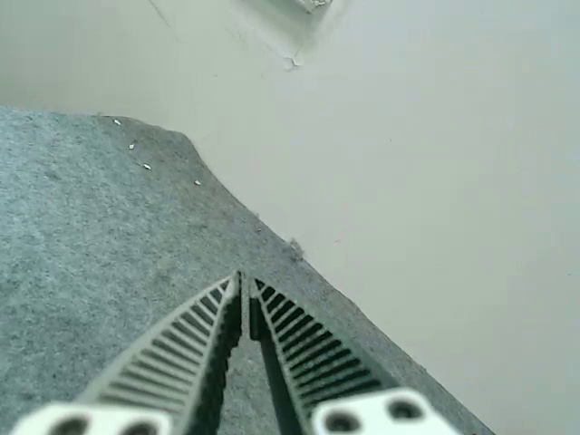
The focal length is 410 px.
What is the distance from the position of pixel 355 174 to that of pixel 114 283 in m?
0.307

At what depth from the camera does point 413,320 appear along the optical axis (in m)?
0.484

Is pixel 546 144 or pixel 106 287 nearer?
pixel 106 287

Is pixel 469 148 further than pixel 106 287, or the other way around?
pixel 469 148

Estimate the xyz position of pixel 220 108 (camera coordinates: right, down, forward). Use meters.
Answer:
(-0.088, -0.148, 0.538)

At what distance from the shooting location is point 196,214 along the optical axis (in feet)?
1.325

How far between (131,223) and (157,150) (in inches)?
5.55

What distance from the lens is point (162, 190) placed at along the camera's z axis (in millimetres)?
398

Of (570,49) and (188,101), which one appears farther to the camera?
(188,101)

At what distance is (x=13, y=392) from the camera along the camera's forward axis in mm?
202

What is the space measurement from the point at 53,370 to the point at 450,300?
411mm

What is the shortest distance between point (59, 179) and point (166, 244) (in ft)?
0.322

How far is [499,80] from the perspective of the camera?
1.347ft

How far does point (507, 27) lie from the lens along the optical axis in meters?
0.394

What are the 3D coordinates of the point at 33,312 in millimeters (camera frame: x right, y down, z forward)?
(-147, 52, 237)

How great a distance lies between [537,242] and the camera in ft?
1.403

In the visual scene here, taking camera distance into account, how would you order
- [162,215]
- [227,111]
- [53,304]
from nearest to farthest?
[53,304] → [162,215] → [227,111]

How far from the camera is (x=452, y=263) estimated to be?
1.549ft

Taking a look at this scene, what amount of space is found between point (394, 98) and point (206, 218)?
244mm

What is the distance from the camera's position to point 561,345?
43.6 cm

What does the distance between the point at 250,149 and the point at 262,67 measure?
3.96 inches

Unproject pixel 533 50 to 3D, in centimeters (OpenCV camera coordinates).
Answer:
(23.4, -16.3, 39.0)

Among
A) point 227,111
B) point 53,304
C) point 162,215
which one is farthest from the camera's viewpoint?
point 227,111
